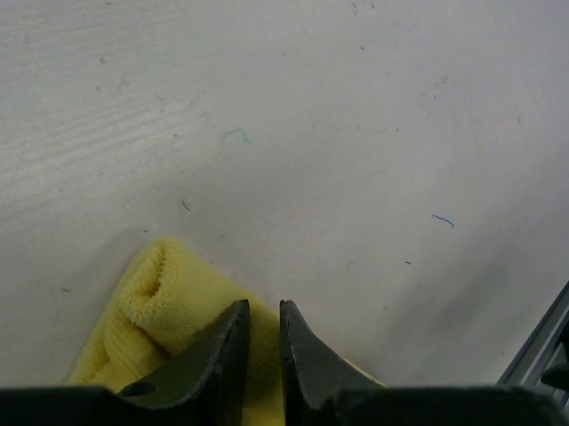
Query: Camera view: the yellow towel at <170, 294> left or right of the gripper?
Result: Left
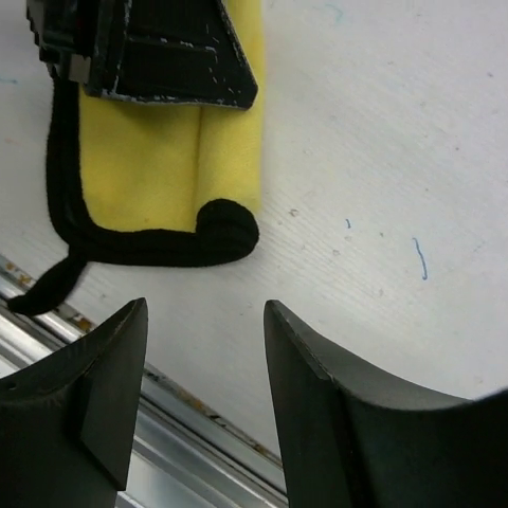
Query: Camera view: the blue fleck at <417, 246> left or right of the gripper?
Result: Right
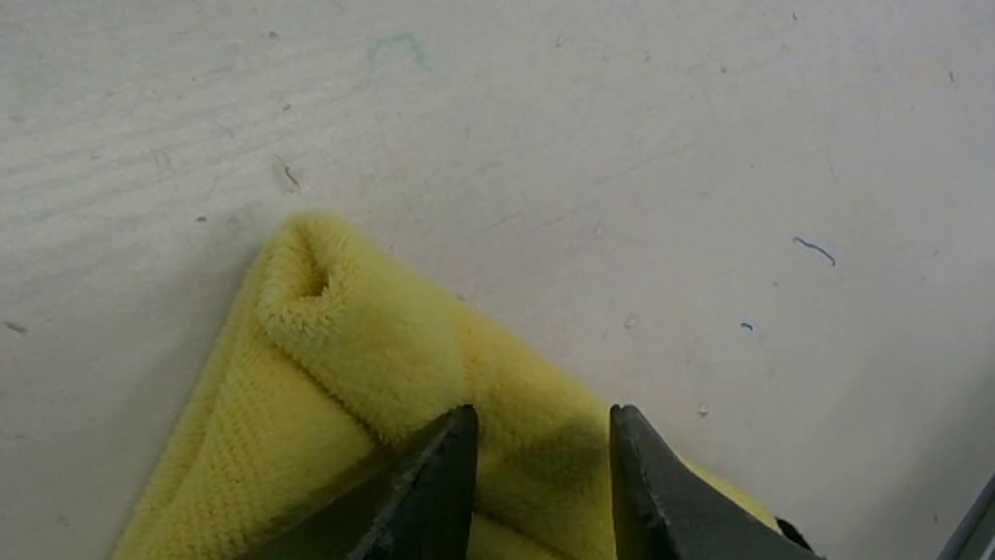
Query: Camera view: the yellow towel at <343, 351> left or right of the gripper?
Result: Left
